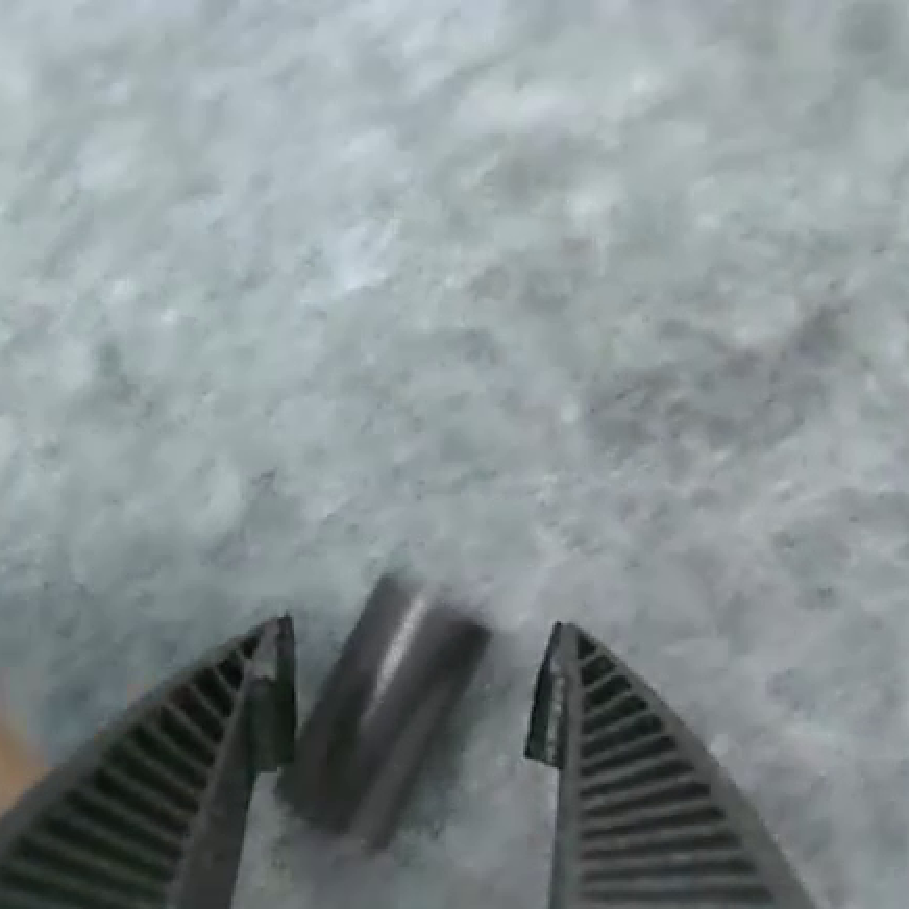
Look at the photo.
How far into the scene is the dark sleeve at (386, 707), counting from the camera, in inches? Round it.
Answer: 5 in
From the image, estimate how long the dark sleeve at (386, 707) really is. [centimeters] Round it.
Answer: 3 cm
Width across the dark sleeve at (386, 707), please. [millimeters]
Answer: 17 mm
